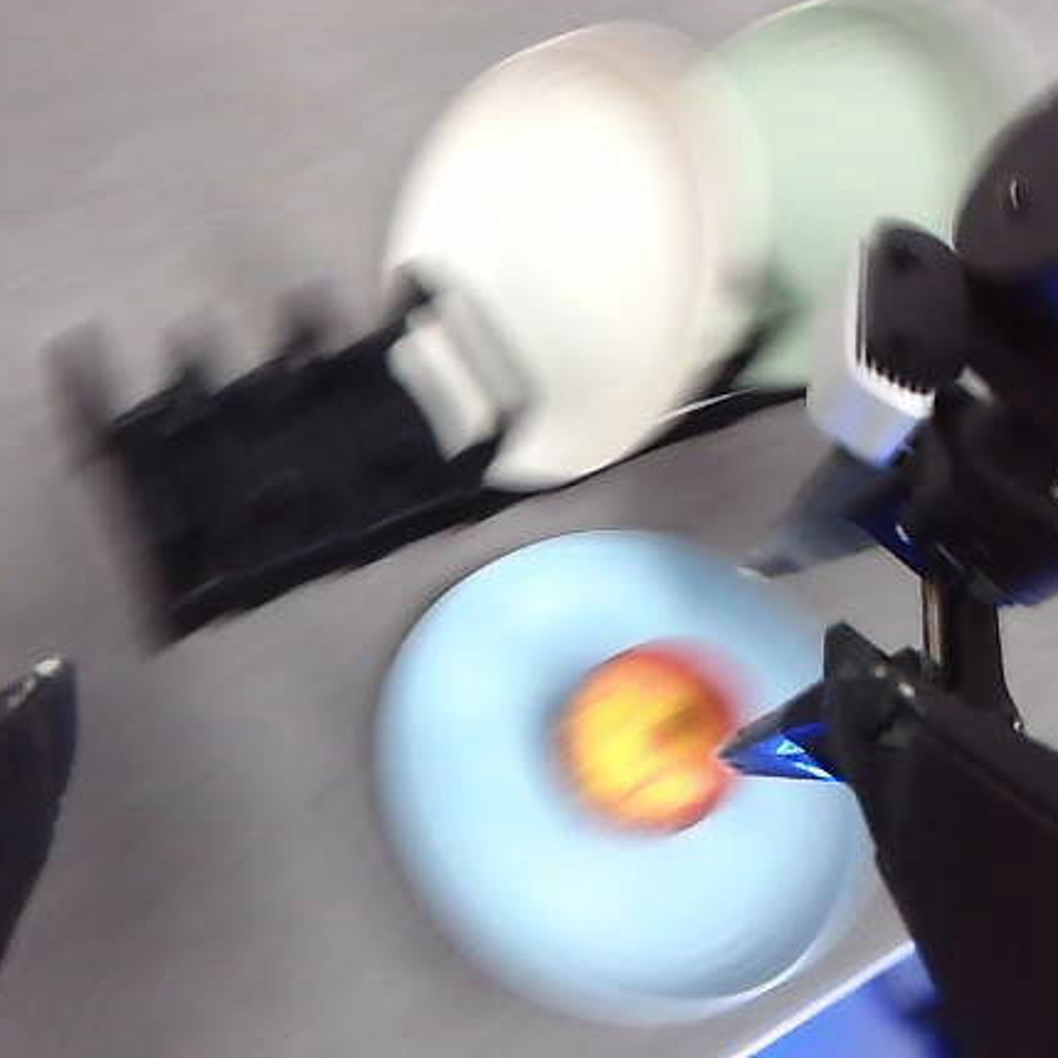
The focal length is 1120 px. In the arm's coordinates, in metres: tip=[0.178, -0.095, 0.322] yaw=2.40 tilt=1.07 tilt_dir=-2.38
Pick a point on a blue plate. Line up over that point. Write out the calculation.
Blue plate: at (607, 923)
Where the gripper would land: below the image
Offset right in the image: about 0.095 m
Offset up in the image: about 0.081 m
Image right, in the arm's axes = (cos(yaw), sin(yaw)) = (cos(2.40), sin(2.40)) = (-0.737, 0.675)
Image up, in the arm's axes = (-sin(yaw), cos(yaw)) = (-0.675, -0.737)
Move = offset right * image right + offset up * image up = 0.095 * (-0.737, 0.675) + 0.081 * (-0.675, -0.737) = (-0.125, 0.004) m
Goal = tip + move = (0.178, -0.095) + (-0.125, 0.004) = (0.053, -0.091) m
Length of the move = sqrt((-0.125)^2 + 0.004^2) = 0.125 m
Already lined up (within 0.02 m)? 0.125 >= 0.02, so no
